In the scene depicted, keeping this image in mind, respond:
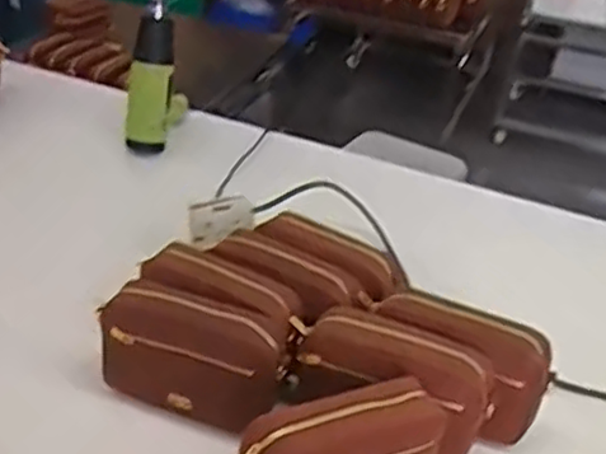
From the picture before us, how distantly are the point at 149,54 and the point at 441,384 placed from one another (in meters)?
0.73

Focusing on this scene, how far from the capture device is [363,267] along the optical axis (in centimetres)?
92.1

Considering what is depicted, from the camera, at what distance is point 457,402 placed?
31.94 inches

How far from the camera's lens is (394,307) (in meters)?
0.89

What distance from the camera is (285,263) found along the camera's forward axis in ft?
2.99

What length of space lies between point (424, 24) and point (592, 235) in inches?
63.63

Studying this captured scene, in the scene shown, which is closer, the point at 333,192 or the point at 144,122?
the point at 333,192

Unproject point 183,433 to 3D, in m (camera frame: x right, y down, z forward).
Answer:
(-0.127, 0.219, 0.853)

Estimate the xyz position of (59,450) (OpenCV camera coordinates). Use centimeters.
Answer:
(-26.0, 23.8, 84.5)

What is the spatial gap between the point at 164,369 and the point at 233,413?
86 mm

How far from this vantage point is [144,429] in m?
0.85

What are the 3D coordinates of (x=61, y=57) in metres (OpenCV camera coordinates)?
(-0.557, -0.387, 1.865)

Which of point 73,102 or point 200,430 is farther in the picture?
point 73,102

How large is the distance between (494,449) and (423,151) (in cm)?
122.6

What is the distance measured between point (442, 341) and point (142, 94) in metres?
0.69

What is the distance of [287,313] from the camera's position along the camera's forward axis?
85.6 cm

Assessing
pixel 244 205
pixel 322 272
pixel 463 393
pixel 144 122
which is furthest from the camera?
pixel 144 122

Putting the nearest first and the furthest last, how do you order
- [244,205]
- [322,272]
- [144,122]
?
1. [322,272]
2. [244,205]
3. [144,122]

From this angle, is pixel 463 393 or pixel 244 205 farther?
pixel 244 205

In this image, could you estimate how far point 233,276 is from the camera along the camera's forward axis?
893mm

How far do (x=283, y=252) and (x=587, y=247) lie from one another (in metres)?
0.49

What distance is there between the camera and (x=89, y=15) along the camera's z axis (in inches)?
87.59

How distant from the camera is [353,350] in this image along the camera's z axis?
84.1cm
